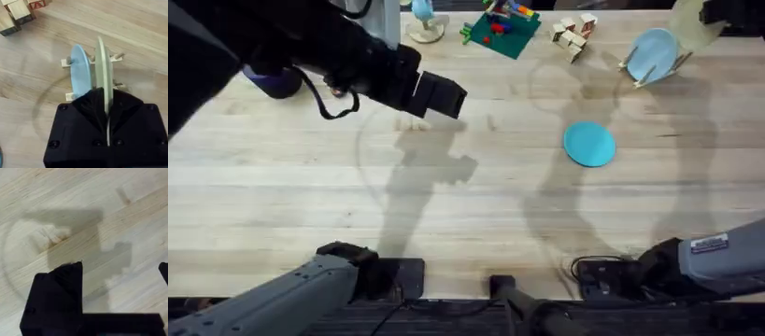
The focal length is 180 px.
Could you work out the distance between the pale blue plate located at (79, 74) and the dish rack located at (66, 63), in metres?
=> 0.044 m
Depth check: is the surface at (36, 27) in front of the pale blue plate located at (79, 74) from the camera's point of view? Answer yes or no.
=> no
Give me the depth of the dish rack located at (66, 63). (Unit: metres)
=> 0.347 m
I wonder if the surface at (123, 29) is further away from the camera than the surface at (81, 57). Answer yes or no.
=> yes
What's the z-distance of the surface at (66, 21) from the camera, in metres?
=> 0.373 m
